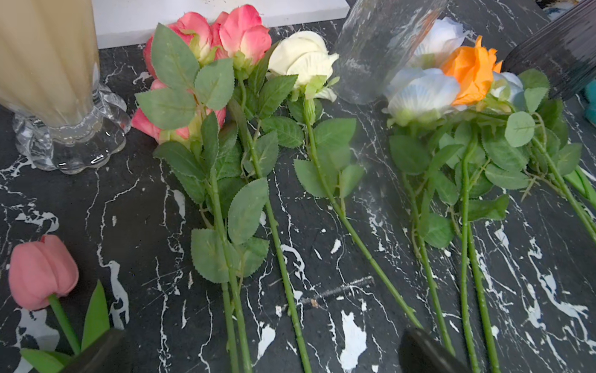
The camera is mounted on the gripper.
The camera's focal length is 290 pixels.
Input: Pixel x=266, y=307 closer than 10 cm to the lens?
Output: No
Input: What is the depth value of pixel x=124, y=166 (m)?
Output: 0.243 m
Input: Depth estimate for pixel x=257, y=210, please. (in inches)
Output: 10.1 in
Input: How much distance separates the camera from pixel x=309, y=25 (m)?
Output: 0.399 m
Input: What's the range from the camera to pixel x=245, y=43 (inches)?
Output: 11.2 in
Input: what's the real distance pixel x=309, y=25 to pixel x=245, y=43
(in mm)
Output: 153 mm
